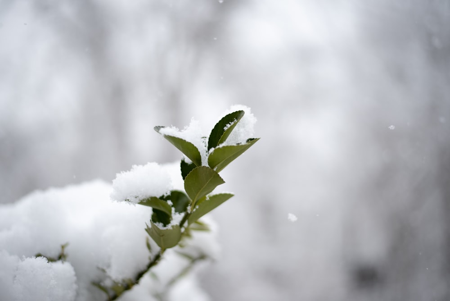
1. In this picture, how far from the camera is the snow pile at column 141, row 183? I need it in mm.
about 262 mm
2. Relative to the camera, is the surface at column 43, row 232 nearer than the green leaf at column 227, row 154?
no
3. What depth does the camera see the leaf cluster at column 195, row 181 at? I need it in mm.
about 243 mm
